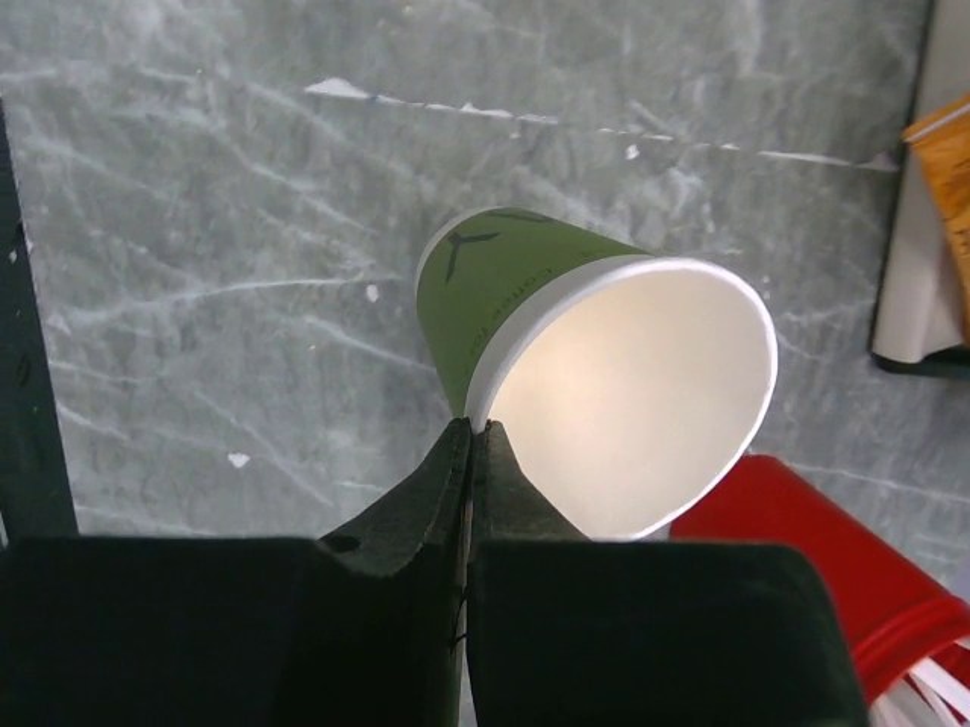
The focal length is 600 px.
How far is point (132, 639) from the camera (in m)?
0.031
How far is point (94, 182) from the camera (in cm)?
22.7
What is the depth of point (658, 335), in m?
0.182
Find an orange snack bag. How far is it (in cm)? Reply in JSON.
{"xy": [937, 137], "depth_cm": 27.8}
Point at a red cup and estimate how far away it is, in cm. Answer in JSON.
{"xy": [901, 620], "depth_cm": 29.0}
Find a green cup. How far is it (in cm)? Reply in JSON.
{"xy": [625, 362], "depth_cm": 19.1}
